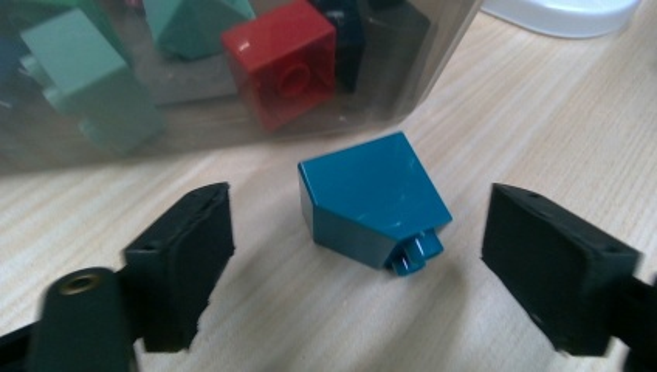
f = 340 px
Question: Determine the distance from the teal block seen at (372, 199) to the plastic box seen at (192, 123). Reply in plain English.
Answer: It comes to 6.6 cm.

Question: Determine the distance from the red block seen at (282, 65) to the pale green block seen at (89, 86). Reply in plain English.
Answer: It comes to 5.2 cm.

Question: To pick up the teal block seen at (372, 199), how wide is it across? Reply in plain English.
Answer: roughly 3.8 cm

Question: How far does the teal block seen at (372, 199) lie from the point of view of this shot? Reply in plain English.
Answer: The teal block seen at (372, 199) sits about 8.8 cm away.

